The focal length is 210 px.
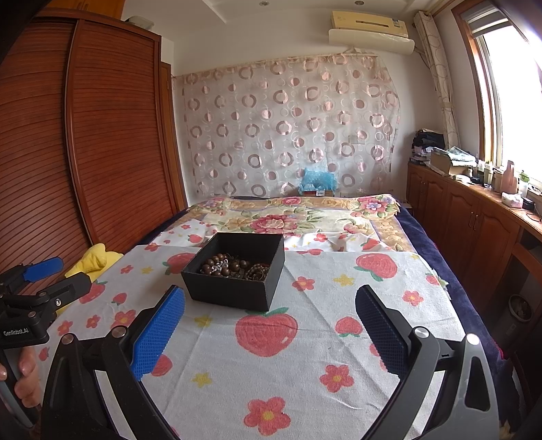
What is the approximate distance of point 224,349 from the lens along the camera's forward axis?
0.217 m

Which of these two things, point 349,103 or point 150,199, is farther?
point 349,103

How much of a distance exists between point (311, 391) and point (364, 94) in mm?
2228

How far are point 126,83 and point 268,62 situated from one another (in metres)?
1.442

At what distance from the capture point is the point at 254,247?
371 millimetres

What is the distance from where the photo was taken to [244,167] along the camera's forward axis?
2183 mm

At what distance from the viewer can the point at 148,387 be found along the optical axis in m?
0.153

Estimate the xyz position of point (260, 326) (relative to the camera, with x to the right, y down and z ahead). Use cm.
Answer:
(-1.4, 13.7, 24.9)

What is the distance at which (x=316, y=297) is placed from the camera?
0.943 feet

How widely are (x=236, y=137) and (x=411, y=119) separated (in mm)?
1855

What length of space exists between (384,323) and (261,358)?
18.4cm

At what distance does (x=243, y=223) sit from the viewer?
4.129 feet

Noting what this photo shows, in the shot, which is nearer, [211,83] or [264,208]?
[264,208]

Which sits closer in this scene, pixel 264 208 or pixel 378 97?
pixel 264 208

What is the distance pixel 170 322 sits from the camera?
86mm

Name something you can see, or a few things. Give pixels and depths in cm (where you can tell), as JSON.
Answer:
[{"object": "beads", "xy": [233, 267], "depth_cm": 31.8}, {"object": "wooden cabinet", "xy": [480, 219]}]

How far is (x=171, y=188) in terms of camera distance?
1362mm

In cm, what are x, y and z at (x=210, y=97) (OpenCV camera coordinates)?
(-64.3, -132.3, 192.4)
